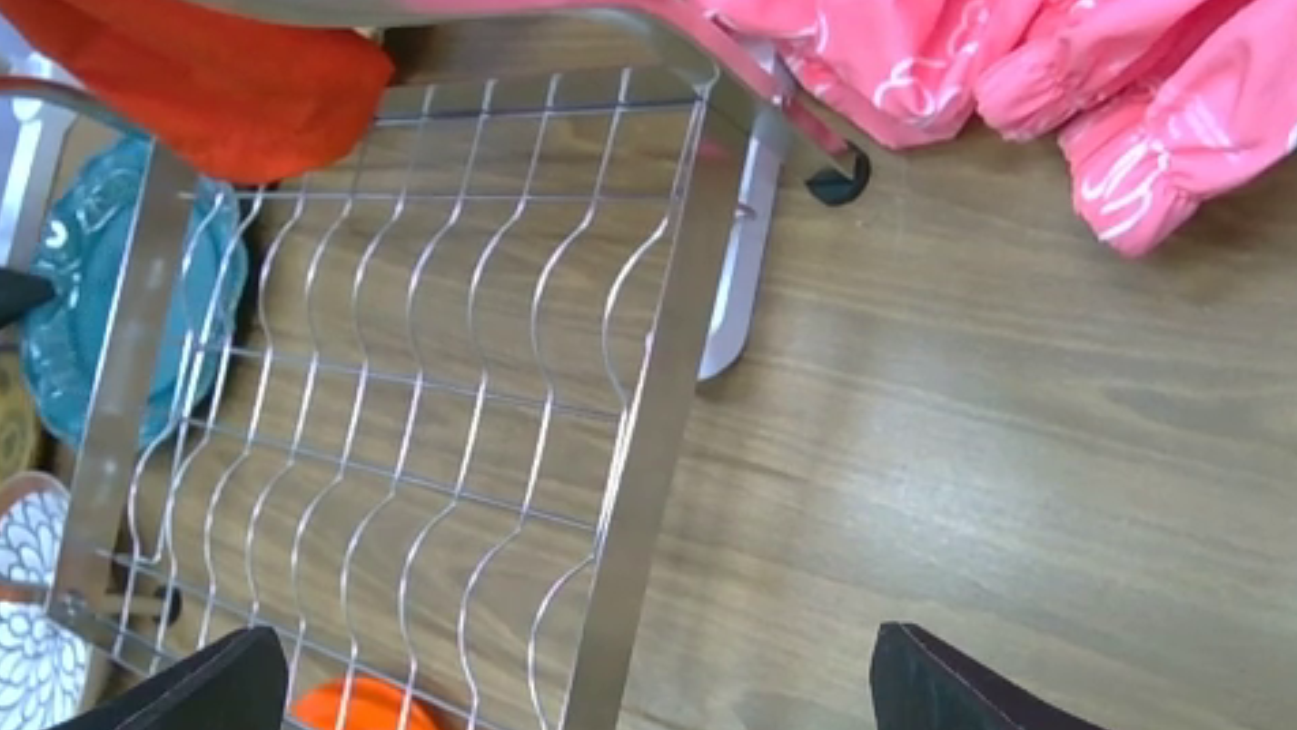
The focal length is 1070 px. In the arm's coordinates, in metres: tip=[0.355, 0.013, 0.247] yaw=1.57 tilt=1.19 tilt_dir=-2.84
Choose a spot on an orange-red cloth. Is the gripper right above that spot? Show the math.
Orange-red cloth: at (260, 102)
Spot straight below the gripper: (1045, 699)
Gap right in the image ≈ -0.240 m
Gap up in the image ≈ 0.237 m
Image right, in the arm's axes = (cos(yaw), sin(yaw)) = (cos(1.57), sin(1.57)) = (0.001, 1.000)
Image up, in the arm's axes = (-sin(yaw), cos(yaw)) = (-1.000, 0.001)
Move = gap right × image right + gap up × image up = -0.240 × (0.001, 1.000) + 0.237 × (-1.000, 0.001) = (-0.237, -0.240) m
New position = tip + move = (0.355, 0.013) + (-0.237, -0.240) = (0.118, -0.227) m
Distance to move = √((-0.237)² + (-0.240)²) = 0.337 m
Lined up (within 0.02 m)? 0.337 ≥ 0.02, so no
